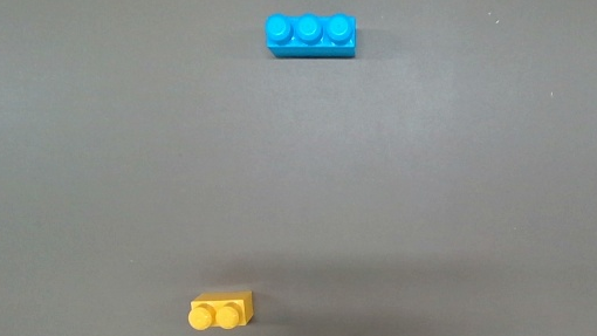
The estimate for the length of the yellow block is 7.0 cm.
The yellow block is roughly 4.1 cm across.
